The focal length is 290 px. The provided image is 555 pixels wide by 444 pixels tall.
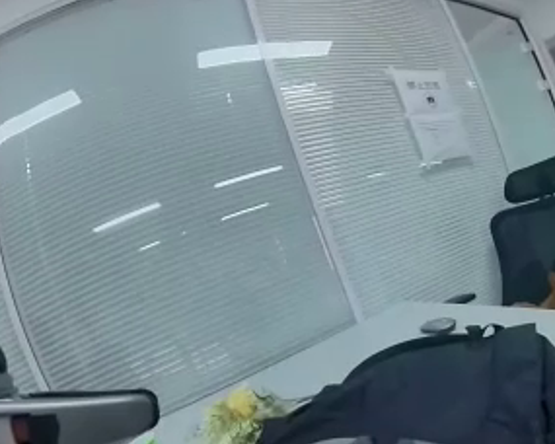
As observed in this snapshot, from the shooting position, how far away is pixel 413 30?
4.439 feet

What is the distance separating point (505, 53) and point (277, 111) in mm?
1688

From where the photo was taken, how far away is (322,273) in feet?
3.38

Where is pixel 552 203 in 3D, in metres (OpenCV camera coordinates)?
(1.076, -0.145, 0.868)

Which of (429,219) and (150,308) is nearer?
(150,308)

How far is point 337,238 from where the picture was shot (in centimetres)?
106.2

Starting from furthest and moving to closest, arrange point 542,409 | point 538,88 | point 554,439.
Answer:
1. point 538,88
2. point 542,409
3. point 554,439

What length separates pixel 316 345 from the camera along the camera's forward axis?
93.0 cm

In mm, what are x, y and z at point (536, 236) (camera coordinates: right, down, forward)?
(1029, 3, 897)

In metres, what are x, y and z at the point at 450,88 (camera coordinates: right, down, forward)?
(0.803, -0.722, 1.301)

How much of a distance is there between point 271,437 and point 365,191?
95.7 centimetres

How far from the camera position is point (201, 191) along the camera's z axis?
41.07 inches

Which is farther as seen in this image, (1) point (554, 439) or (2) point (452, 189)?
(2) point (452, 189)

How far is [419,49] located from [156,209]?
4.504 feet

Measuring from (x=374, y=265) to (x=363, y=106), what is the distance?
2.182ft

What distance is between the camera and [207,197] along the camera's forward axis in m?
1.04

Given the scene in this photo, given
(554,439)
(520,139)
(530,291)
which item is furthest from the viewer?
(520,139)

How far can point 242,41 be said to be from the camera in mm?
1181

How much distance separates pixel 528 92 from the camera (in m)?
1.51

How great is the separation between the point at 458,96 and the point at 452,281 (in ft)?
3.13

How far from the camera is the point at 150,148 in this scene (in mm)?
1050

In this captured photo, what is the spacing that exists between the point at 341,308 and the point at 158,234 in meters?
0.67
